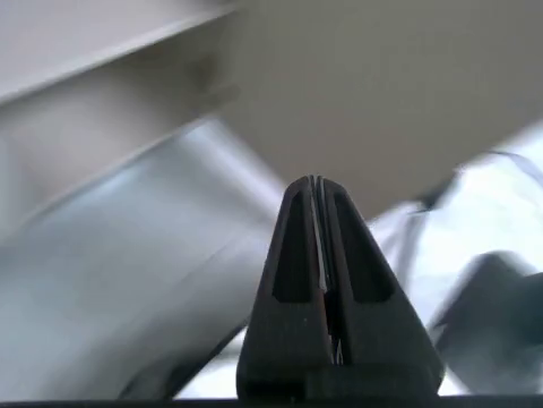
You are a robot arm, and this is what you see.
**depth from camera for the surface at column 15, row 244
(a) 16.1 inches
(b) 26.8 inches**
b

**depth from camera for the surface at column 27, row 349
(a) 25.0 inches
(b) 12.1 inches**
a

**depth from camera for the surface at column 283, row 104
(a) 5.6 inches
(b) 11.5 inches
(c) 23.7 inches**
c

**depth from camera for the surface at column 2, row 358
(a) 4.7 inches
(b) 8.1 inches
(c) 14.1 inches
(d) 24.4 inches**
d

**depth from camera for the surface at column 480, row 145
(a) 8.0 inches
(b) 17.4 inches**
b

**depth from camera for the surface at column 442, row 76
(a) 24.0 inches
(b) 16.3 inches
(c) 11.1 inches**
b

